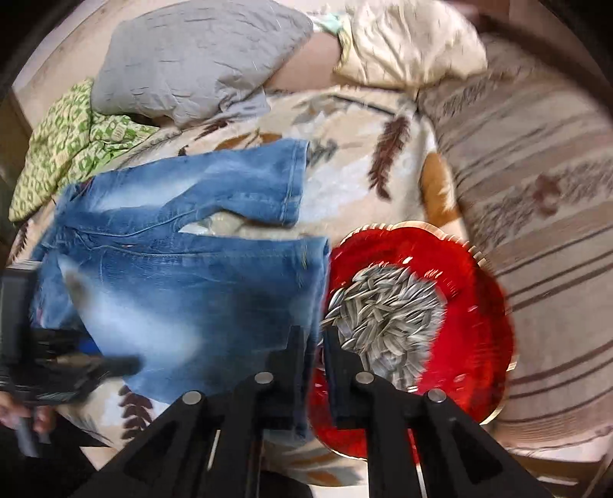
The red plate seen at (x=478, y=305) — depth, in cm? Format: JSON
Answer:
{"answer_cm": 18.8}
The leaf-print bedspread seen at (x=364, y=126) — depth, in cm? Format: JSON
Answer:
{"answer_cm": 35.2}
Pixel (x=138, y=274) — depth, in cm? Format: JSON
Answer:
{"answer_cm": 22.1}
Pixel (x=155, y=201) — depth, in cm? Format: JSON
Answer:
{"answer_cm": 28.5}
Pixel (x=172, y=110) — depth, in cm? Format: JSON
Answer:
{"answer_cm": 33.9}
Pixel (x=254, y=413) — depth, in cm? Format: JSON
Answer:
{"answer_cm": 6.2}
